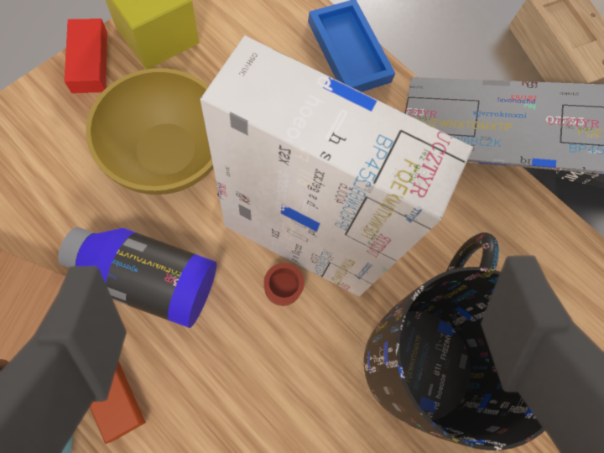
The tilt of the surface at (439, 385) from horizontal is 0 deg.
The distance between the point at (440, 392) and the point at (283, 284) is 144 millimetres.
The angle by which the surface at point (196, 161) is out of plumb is 56 deg.
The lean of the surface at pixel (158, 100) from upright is 44 deg.
